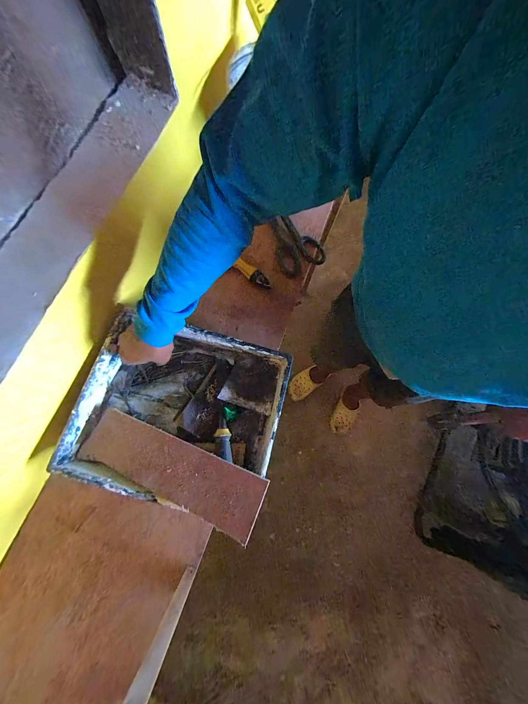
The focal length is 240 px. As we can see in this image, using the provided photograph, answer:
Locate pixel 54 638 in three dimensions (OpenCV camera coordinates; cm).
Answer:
(-32.8, 44.7, 37.3)

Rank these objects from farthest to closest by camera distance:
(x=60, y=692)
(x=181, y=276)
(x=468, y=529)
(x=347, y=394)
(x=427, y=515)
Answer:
(x=347, y=394), (x=427, y=515), (x=468, y=529), (x=60, y=692), (x=181, y=276)

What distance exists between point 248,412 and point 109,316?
1.060 ft

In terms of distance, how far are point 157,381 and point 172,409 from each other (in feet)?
0.223

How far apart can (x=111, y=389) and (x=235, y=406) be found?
238 mm

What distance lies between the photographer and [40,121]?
1.116 feet

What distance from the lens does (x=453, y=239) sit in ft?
0.915

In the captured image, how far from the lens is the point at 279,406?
1.383ft

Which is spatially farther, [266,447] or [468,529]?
[468,529]

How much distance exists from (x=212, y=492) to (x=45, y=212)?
0.494 m

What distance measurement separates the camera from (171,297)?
0.323 metres

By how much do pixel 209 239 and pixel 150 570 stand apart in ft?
1.722

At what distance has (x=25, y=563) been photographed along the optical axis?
0.400 m

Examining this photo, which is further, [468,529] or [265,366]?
[468,529]

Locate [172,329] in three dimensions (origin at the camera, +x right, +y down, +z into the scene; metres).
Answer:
(-0.136, -0.034, 0.356)

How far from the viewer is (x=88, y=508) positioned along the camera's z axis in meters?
0.423

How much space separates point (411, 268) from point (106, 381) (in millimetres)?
521

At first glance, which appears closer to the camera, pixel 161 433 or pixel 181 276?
pixel 181 276

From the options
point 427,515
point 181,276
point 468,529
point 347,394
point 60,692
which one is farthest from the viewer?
point 347,394

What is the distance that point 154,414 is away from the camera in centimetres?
43.4

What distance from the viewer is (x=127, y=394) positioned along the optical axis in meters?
0.441

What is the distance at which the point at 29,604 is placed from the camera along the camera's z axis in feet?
1.268

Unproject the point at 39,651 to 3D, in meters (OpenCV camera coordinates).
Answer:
(-0.347, 0.465, 0.370)
